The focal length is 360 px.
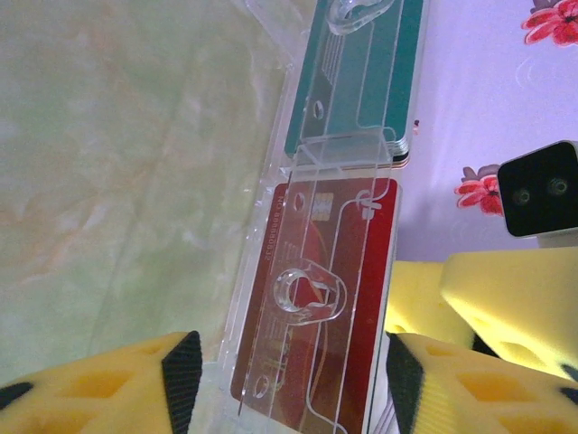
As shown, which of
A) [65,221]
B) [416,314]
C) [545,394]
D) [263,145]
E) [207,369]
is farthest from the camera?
[263,145]

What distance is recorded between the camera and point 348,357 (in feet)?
0.350

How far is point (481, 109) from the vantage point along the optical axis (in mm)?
597

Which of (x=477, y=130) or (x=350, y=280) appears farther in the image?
(x=477, y=130)

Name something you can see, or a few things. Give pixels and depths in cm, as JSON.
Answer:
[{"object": "teal-green card", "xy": [361, 82], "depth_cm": 12.9}, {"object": "credit cards", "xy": [352, 272], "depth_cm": 11.3}]

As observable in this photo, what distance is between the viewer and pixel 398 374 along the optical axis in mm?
86

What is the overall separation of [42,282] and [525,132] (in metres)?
0.667

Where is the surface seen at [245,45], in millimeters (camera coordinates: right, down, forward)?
(-25, -96, 199)

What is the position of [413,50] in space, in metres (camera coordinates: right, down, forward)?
(0.043, -0.058, 0.123)

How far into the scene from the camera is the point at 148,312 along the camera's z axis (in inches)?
6.07

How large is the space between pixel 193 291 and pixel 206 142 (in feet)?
0.246

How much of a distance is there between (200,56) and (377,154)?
0.105m

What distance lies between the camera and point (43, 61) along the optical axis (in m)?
0.112

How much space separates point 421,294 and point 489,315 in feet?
0.154

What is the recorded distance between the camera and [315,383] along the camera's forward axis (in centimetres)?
11.0

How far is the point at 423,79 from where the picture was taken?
640 mm

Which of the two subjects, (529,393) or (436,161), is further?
(436,161)

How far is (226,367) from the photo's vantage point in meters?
0.204
